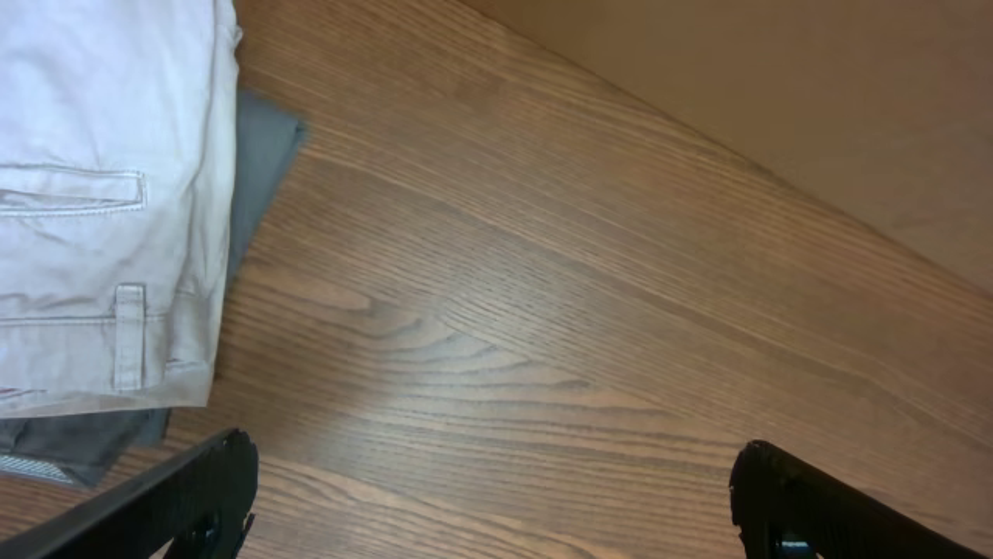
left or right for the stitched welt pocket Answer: left
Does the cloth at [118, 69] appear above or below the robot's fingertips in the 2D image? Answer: above
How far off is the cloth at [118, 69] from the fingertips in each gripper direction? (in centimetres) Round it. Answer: left 20 centimetres, up 6 centimetres and forward 22 centimetres
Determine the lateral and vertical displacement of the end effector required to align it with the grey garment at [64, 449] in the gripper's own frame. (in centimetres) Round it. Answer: left 24 centimetres and down 13 centimetres
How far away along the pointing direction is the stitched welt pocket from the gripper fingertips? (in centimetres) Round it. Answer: 18 centimetres
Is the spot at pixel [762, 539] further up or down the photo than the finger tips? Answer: down
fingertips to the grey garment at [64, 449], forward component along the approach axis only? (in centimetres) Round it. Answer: 14 centimetres
